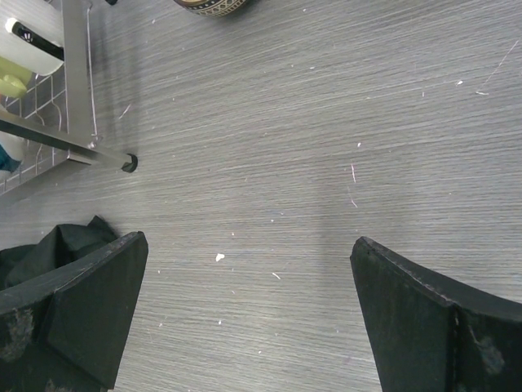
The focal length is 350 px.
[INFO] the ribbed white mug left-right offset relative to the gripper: left 0.265 meters
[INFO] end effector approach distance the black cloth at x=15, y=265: 0.139 meters
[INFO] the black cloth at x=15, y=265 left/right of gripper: left
